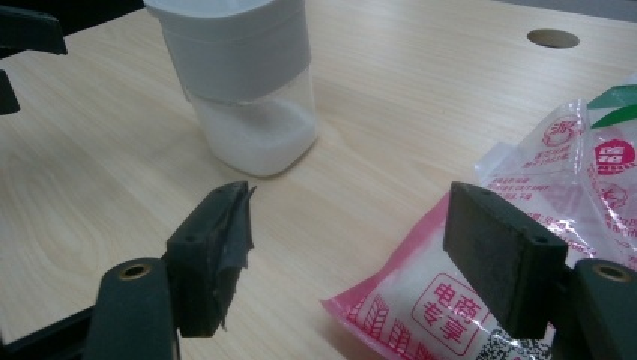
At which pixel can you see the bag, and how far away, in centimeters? (446, 311), 12.6 cm
